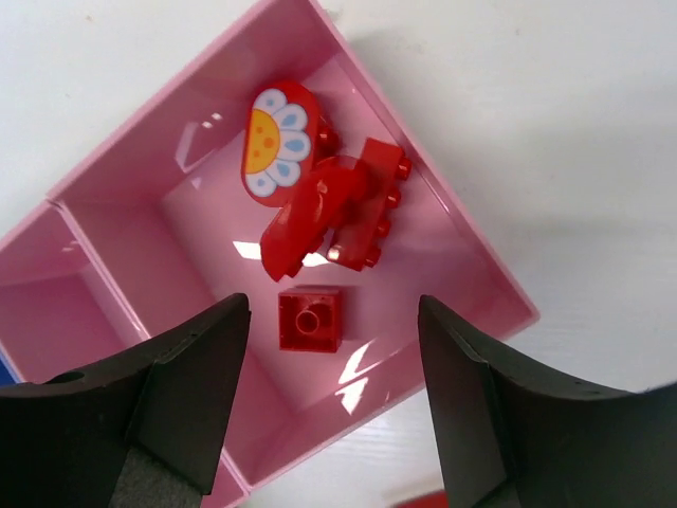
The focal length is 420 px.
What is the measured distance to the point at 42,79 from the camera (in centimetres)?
26.8

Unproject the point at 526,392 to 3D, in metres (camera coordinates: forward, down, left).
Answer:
(0.063, 0.022, -0.027)

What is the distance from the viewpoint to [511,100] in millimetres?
219

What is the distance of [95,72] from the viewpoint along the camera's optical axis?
10.26 inches

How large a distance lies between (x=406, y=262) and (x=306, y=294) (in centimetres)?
5.8

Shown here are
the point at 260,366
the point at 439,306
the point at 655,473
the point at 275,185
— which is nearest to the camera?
the point at 655,473

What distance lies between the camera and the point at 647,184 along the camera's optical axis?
0.21 meters

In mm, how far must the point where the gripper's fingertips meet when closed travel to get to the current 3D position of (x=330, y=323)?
80

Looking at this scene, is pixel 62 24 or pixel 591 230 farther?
pixel 62 24

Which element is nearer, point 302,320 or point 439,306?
point 439,306

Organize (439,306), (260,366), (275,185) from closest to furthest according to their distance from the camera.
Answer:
(439,306) → (275,185) → (260,366)

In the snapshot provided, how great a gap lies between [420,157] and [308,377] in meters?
0.15

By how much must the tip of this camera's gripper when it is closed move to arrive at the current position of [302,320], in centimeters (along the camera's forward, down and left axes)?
(7.6, 1.8, 1.9)

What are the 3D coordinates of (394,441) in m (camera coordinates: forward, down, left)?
(0.245, 0.113, -0.027)

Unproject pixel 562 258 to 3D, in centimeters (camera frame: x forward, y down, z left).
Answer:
(22.1, 0.4, -11.5)

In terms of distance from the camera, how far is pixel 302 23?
7.26 inches

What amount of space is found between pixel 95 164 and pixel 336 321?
0.14 metres

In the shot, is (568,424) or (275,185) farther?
(275,185)

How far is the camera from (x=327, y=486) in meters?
0.26

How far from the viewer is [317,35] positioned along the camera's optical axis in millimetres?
199

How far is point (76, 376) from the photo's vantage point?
7.6 centimetres

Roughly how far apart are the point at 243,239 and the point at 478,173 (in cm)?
14.0

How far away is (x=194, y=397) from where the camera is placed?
9.8cm

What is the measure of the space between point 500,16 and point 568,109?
61mm

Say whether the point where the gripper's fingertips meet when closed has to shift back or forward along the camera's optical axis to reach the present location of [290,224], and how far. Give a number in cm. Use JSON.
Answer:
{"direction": "forward", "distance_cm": 3.1}

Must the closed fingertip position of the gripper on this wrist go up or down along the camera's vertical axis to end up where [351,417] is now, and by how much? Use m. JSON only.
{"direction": "down", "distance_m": 0.055}

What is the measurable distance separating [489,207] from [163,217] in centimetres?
19.2
